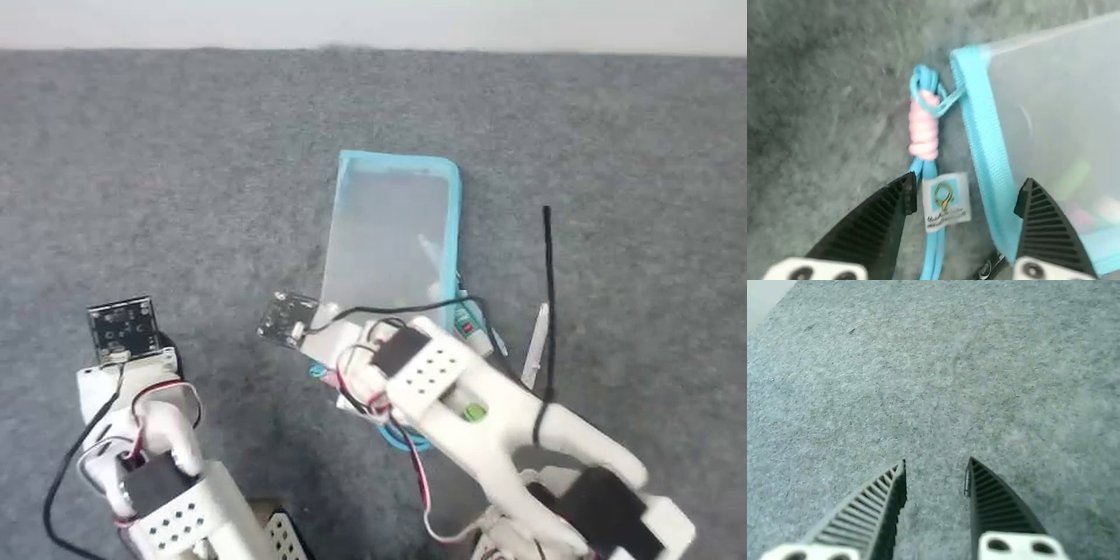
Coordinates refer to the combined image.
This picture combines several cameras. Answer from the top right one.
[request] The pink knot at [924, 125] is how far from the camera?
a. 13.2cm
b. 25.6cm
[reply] a
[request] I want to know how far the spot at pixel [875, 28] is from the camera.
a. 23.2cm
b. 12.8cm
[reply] b
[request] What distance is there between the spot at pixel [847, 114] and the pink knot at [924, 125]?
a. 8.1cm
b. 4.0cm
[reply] b
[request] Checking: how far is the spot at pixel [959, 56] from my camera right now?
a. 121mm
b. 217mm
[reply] a
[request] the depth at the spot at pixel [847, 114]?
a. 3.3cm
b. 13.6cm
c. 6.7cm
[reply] b
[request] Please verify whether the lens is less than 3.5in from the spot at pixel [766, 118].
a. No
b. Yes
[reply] a
